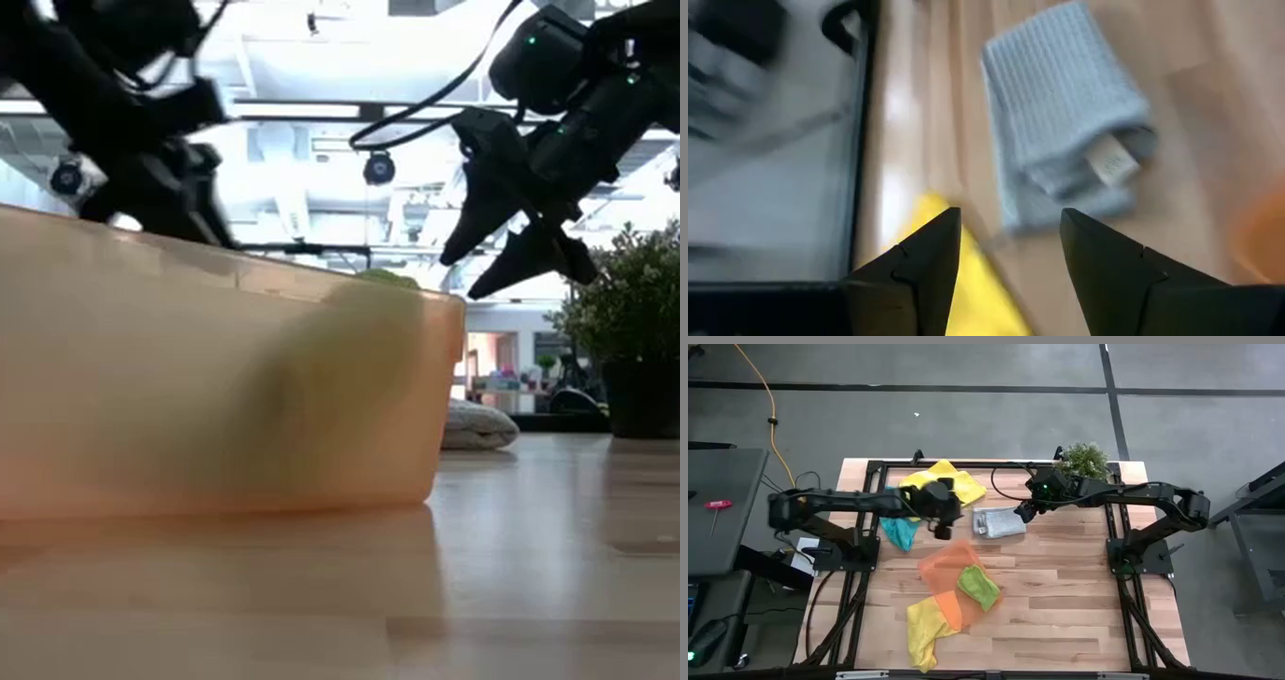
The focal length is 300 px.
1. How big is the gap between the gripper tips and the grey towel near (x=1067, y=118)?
~0.142 meters
